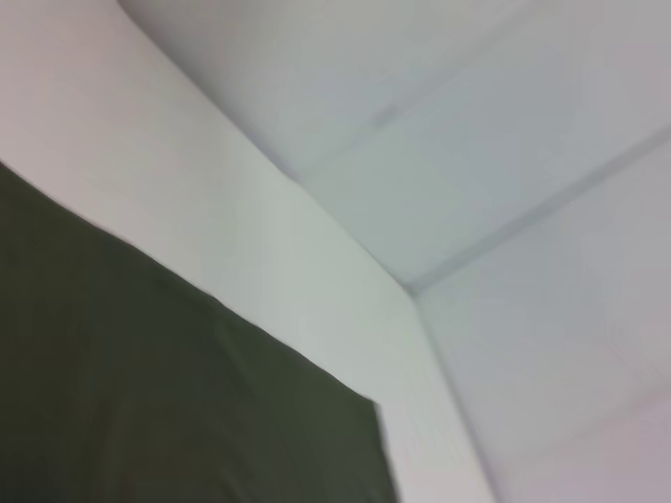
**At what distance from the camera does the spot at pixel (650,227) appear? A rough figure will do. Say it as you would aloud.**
one hundred three centimetres

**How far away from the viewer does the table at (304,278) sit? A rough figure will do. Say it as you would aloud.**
seventy-eight centimetres

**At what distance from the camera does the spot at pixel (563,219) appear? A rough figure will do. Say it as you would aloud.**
one hundred twelve centimetres

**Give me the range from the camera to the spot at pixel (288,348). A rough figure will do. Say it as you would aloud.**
sixty-three centimetres

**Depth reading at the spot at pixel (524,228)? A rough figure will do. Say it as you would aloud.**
one hundred fourteen centimetres

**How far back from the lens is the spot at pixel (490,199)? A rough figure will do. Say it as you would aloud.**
one hundred seven centimetres

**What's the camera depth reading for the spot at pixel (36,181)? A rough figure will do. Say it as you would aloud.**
forty-five centimetres

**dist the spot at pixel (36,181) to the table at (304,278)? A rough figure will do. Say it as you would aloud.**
thirty-eight centimetres

